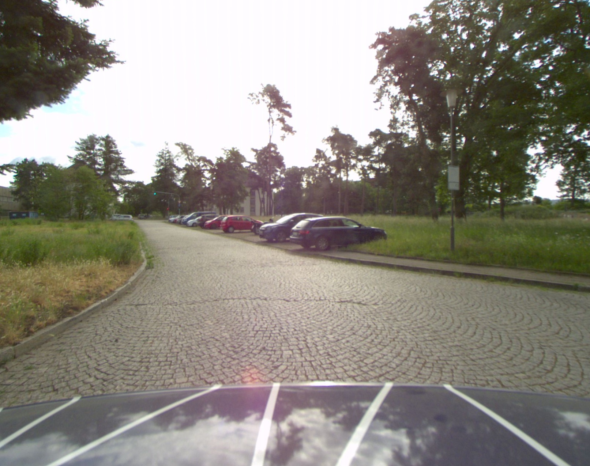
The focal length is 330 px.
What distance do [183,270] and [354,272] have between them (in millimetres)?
5048

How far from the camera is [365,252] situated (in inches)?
515

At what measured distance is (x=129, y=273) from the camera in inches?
348

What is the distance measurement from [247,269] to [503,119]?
2260cm

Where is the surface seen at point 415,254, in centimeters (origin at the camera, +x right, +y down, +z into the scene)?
(399, 71, 1145)

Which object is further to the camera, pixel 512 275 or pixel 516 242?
pixel 516 242

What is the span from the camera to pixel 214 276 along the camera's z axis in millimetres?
8849

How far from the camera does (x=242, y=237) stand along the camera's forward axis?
77.6 feet

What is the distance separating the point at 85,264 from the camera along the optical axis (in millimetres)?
8352

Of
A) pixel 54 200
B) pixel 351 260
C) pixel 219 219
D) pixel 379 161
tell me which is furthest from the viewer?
pixel 379 161

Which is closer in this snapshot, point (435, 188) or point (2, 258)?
point (2, 258)

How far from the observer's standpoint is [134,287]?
25.4 ft

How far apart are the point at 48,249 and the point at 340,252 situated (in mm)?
10815

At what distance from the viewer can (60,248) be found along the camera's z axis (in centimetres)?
1138

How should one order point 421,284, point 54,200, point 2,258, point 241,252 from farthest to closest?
point 54,200, point 241,252, point 2,258, point 421,284

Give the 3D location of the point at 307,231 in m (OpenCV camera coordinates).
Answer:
(0.48, -0.06, 14.12)

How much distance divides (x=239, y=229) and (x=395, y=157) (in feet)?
163

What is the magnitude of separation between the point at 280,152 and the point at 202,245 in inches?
2397

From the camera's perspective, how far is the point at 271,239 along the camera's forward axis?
1845cm

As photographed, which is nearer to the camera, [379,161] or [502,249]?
[502,249]

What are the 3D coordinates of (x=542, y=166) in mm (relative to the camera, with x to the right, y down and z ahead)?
(16100, -4380, 22551)

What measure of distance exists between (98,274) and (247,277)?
3526 mm

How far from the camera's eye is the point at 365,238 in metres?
15.2
